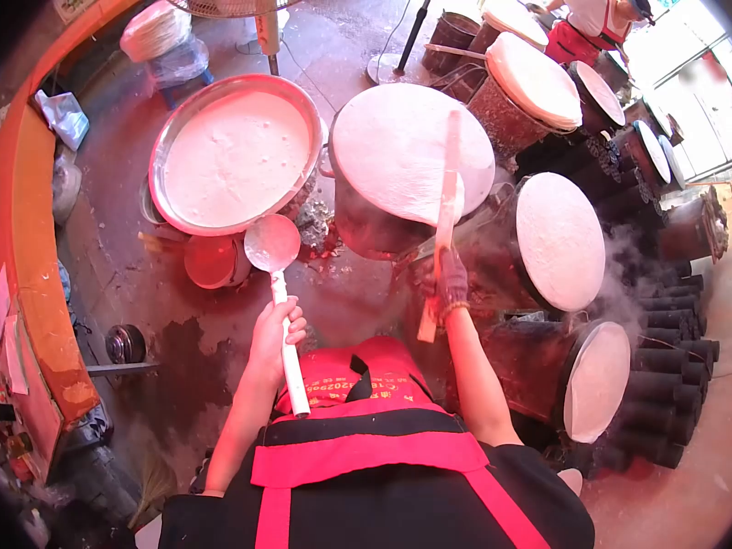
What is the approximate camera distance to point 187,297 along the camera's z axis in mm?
1168

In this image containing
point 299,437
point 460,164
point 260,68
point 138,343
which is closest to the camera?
point 299,437

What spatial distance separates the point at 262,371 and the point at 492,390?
0.337 m

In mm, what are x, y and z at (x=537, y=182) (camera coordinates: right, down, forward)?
(433, -240, 595)

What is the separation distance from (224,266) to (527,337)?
1.148m

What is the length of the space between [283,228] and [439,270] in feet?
0.937

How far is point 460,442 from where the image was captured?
24.6cm

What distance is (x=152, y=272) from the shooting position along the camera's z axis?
1116 mm

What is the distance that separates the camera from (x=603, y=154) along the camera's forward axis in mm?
897

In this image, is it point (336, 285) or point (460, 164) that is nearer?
point (460, 164)

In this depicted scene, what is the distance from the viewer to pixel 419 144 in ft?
1.807

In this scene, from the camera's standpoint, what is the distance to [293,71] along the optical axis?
4.602 feet

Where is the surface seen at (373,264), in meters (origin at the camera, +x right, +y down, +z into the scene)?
(0.037, -0.048, 1.347)

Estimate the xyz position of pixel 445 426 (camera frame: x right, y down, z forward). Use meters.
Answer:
(0.088, 0.172, 0.277)

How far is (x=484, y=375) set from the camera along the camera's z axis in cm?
40.2

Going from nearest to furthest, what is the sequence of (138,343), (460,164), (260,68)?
1. (460,164)
2. (138,343)
3. (260,68)

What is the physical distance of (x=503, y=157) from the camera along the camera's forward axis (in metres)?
0.945

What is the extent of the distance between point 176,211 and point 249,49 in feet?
5.061

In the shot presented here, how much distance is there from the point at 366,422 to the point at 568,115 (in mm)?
933

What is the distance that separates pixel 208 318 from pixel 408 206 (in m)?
1.108

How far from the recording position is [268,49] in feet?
2.187

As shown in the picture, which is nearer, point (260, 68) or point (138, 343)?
point (138, 343)

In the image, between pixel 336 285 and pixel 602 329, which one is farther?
pixel 336 285
